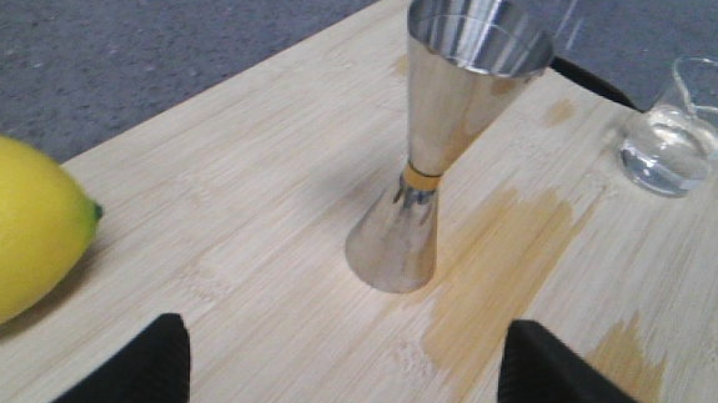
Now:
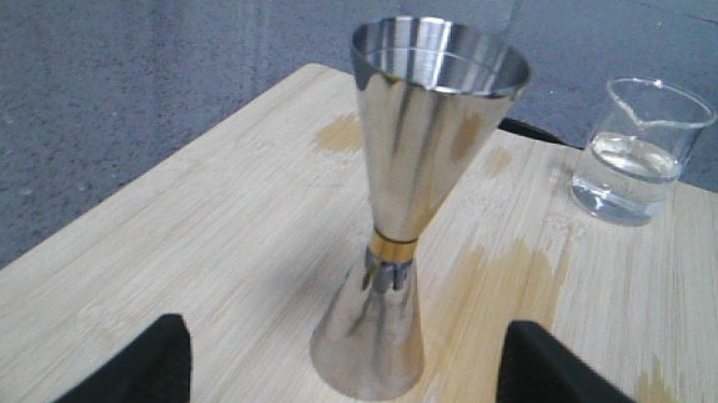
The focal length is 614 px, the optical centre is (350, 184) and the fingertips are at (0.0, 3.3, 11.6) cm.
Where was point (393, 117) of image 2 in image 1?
[430, 81]
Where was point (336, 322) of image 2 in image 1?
[369, 226]
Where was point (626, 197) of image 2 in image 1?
[670, 169]
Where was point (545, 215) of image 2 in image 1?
[585, 171]
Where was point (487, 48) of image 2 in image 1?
[526, 26]
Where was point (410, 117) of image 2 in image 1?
[442, 84]
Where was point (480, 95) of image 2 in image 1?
[503, 76]
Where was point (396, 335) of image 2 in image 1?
[412, 246]
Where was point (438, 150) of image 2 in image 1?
[464, 114]
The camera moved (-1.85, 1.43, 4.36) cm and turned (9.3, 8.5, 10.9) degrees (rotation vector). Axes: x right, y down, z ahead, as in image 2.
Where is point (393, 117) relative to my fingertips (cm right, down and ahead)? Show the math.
In image 1: (430, 81)
Lens distortion: small
Corrected for the turn = (430, 81) rotated by (-9.3, -8.5, -10.9) degrees = (327, 177)
Disparity in x = 327 - 393 = -66 px
Pixels from centre = 327 - 350 = -23 px
Depth = (focal length × move right - pixels from centre × move ahead) / disparity = (614 × (-1.85) - (-23) × 4.36) / (-66) = (-1135.9 - (-100.28)) / (-66) = -1035.62 / (-66) = 15.7 cm
Right of the camera = (x - centre x) × depth / focal length = (393 - 350) × 15.7 / 614 = 1.1 cm
Down from the camera = (y - centre y) × depth / focal length = (117 - 184) × 15.7 / 614 = -1.7 cm
From the fingertips = (right, down, depth) - fingertips = (1.1, -1.7, 15.7) - (0.0, 3.3, 11.6) = (1.1, -5.0, 4.1) cm
Would the fingertips close on that exact spot? no
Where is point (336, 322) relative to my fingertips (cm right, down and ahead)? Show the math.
In image 1: (369, 226)
Lens distortion: small
Corrected for the turn = (369, 226) rotated by (-9.3, -8.5, -10.9) degrees = (295, 333)
Disparity in x = 295 - 336 = -41 px
Pixels from centre = 295 - 350 = -55 px
Depth = (focal length × move right - pixels from centre × move ahead) / disparity = (614 × (-1.85) - (-55) × 4.36) / (-41) = (-1135.9 - (-239.8)) / (-41) = -896.1 / (-41) = 21.9 cm
Right of the camera = (x - centre x) × depth / focal length = (336 - 350) × 21.9 / 614 = -0.5 cm
Down from the camera = (y - centre y) × depth / focal length = (322 - 184) × 21.9 / 614 = 4.9 cm
From the fingertips = (right, down, depth) - fingertips = (-0.5, 4.9, 21.9) - (0.0, 3.3, 11.6) = (-0.5, 1.6, 10.3) cm
Would the fingertips close on that exact spot? no
